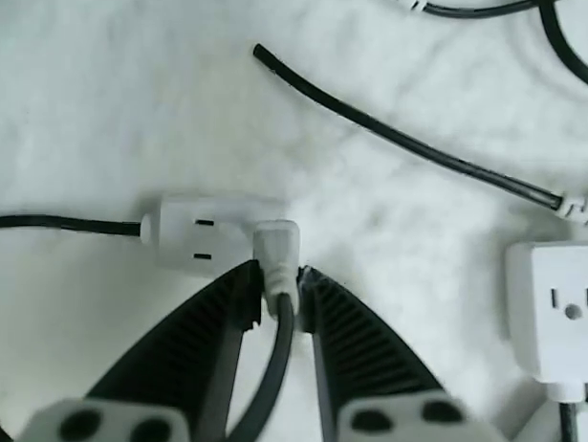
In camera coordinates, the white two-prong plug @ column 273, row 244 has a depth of 14 cm.
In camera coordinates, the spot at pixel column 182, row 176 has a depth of 18 cm.
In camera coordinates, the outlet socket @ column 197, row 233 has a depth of 17 cm.
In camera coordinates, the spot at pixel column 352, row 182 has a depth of 18 cm.
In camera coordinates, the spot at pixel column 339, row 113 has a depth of 17 cm.
